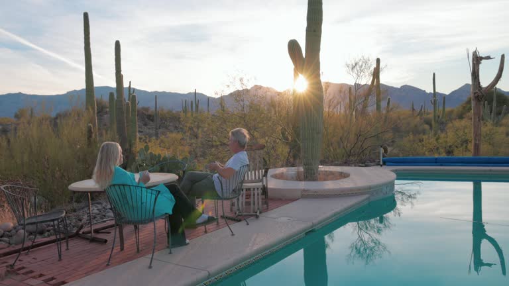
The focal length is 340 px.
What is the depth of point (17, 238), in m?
3.795
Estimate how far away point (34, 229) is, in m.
4.197
